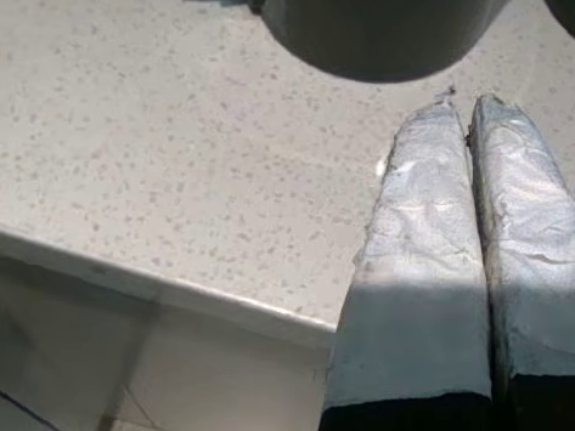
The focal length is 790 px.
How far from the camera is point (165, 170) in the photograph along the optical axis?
0.401m

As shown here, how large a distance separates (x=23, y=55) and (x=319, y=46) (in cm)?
15.4

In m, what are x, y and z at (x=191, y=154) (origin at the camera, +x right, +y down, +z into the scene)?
(-0.046, -0.031, 0.405)

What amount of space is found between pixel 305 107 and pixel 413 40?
0.220ft

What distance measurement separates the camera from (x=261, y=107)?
418 mm

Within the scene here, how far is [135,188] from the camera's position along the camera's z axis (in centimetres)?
39.6

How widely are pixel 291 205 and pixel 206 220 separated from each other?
0.041m

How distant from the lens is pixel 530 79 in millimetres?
426

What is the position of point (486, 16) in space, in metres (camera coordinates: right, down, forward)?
(0.112, -0.111, 0.425)

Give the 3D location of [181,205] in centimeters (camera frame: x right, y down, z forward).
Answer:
(-4.9, -0.5, 39.2)

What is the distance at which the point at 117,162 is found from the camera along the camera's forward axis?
15.84 inches

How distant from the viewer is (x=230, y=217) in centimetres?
39.0

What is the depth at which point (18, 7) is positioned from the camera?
444mm

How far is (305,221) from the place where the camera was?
0.389 m

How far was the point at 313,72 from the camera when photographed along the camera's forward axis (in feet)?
1.414
